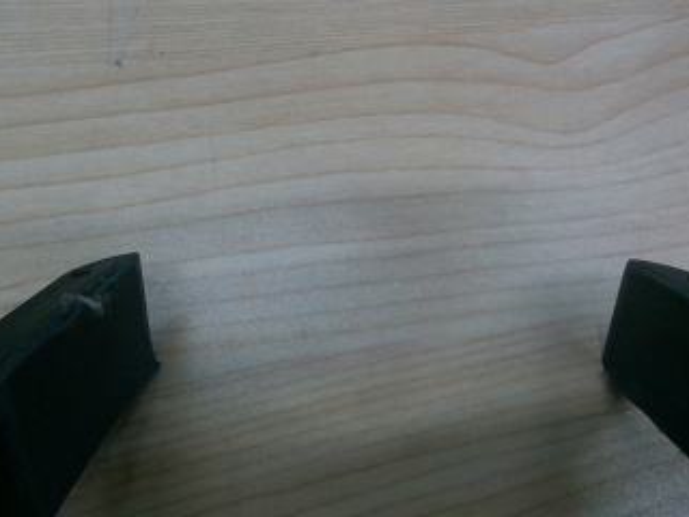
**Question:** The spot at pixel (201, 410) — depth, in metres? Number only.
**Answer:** 0.091

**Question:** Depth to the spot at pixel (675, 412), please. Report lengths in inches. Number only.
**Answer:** 2.8

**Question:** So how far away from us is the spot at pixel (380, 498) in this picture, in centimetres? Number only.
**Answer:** 8.5

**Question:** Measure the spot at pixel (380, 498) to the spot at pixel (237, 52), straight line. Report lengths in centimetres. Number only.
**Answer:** 11.8

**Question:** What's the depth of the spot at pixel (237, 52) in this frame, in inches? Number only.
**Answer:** 5.2

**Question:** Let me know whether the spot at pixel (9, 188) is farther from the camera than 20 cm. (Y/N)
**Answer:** N

